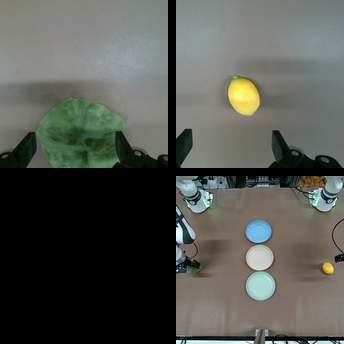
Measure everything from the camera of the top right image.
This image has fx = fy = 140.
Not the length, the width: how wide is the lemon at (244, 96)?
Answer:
That'd be about 8 cm.
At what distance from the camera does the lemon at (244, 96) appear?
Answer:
The lemon at (244, 96) sits about 29 cm away.
